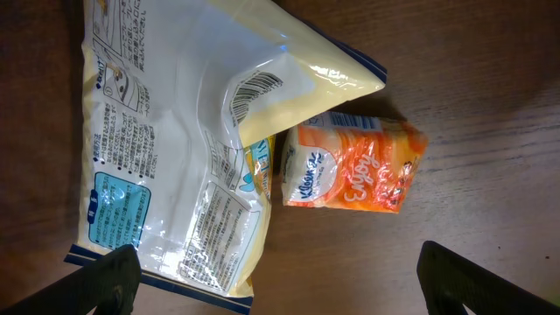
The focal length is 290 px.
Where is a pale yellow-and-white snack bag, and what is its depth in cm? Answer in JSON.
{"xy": [167, 166], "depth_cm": 15.4}
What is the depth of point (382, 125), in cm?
15.7
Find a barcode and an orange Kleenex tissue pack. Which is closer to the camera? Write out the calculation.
Barcode: at (258, 91), depth ≈ 11.0 cm
Orange Kleenex tissue pack: at (350, 166), depth ≈ 15.7 cm
Compare the depths: 11.0 < 15.7
Closer: barcode
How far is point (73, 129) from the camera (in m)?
0.168
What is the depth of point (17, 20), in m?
0.138
